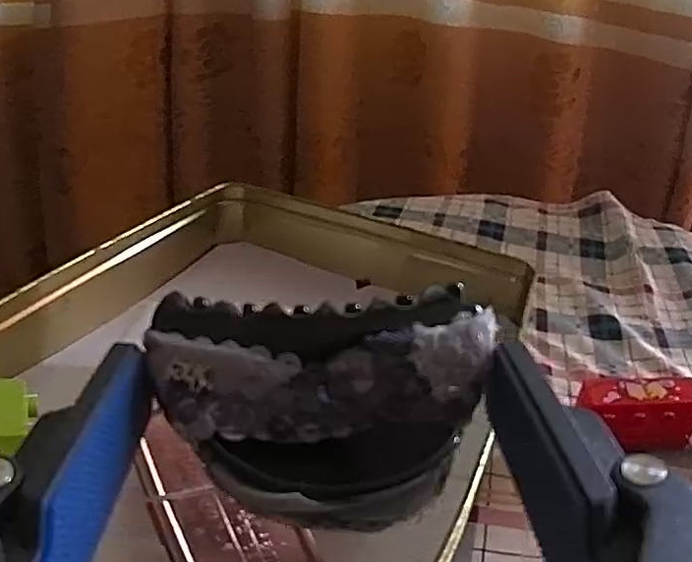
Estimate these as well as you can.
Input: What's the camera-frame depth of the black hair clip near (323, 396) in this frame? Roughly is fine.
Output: ~11 centimetres
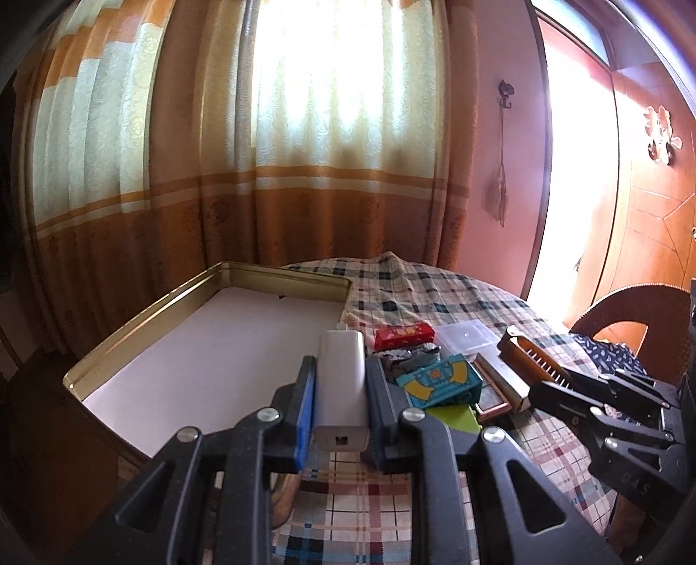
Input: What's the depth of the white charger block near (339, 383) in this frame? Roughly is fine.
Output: ~10 centimetres
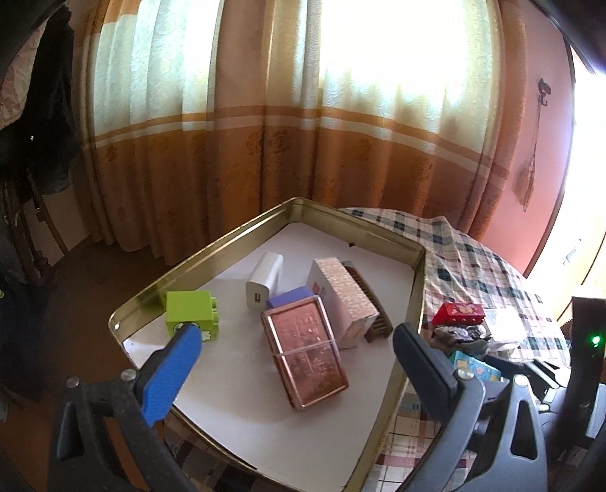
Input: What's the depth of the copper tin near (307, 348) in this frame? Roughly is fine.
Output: ~14 centimetres
